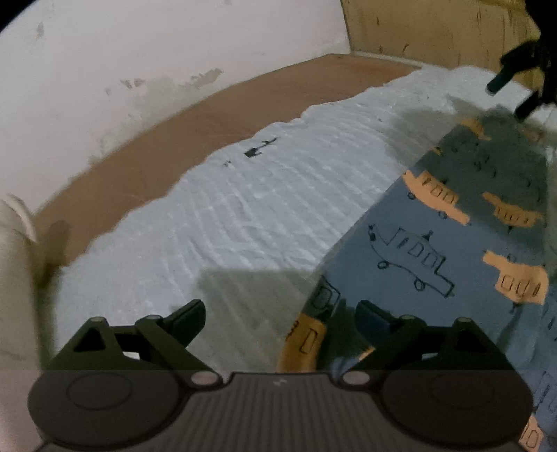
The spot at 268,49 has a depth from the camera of 96 centimeters.
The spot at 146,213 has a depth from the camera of 37 centimeters.
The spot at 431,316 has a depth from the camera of 17 centimeters.
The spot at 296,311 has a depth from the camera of 21 centimeters.
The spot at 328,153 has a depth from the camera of 34 centimeters.
